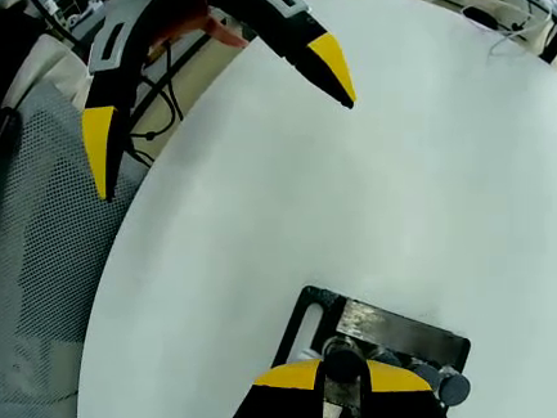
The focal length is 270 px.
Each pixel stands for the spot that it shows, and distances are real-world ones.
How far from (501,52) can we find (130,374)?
626 mm

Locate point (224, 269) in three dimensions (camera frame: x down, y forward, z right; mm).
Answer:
(45, 201, -42)

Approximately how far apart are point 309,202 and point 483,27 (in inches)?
18.43

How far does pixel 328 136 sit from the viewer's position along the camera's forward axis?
0.23 m

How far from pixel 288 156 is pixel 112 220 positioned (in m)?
0.19

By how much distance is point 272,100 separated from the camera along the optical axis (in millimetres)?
257

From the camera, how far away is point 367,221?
19.9 centimetres

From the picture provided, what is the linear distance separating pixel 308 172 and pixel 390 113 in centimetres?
10.4

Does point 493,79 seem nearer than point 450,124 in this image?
No

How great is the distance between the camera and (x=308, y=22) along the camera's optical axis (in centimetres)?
14.0

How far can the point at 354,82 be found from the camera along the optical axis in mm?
256

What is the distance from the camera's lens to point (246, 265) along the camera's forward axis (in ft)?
0.66

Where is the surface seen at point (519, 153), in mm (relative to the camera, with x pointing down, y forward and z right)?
(-68, 203, 250)

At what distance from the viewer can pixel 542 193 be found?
183mm

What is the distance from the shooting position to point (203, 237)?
0.700 feet

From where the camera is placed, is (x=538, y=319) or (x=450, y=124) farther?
(x=450, y=124)

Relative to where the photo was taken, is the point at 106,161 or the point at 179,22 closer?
the point at 106,161

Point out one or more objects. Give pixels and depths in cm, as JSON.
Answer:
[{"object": "dark stopper", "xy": [342, 360], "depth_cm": 10.6}]
